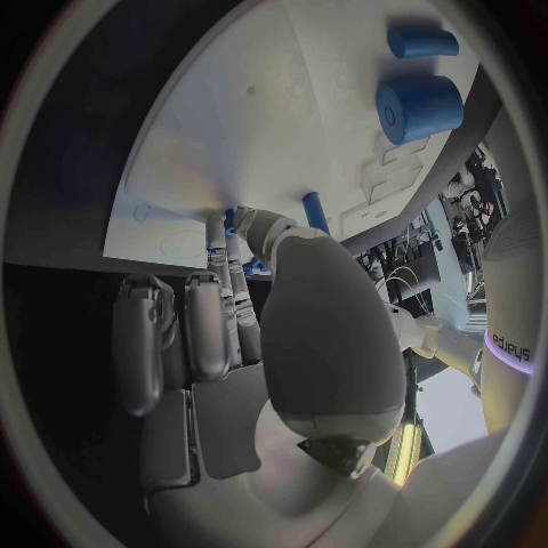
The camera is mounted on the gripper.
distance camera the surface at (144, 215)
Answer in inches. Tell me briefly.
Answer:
I'd estimate 4.2 in.
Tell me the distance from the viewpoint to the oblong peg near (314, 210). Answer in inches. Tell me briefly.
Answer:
Roughly 5.0 in.
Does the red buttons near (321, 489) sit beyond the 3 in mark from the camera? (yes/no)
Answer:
I can't find the red buttons in this picture.
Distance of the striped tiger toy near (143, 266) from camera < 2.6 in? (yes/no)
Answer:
I can't answer that: there isn't a striped tiger toy in the photo.
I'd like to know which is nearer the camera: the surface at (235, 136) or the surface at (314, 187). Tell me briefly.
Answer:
The surface at (235, 136) is closest.
